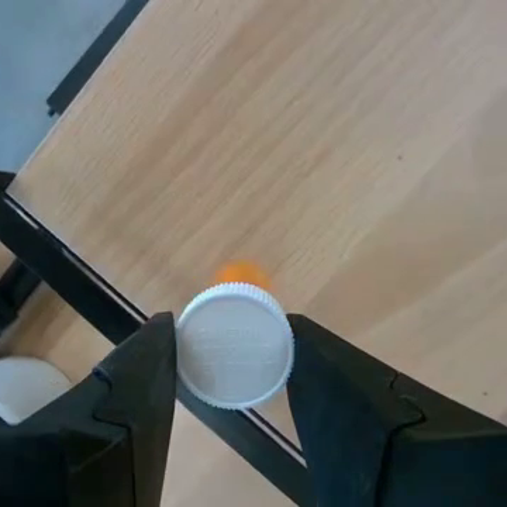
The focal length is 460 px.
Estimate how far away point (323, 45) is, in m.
0.158
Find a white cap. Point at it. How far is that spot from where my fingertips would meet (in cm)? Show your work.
Where the fingertips would meet: pixel (238, 337), depth ≈ 11.0 cm
White cap: pixel (235, 333), depth ≈ 9.4 cm
Forward = object depth - fingertip depth = 9.4 - 11.0 = -1.6 cm
Right of the fingertips ≈ -0.2 cm
Down from the fingertips ≈ -0.4 cm
Distance = sqrt(forward^2 + right^2 + down^2) = sqrt((-1.6)^2 + (-0.2)^2 + (-0.4)^2) = 1.7 cm
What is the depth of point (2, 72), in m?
1.177
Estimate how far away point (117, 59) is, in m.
0.166
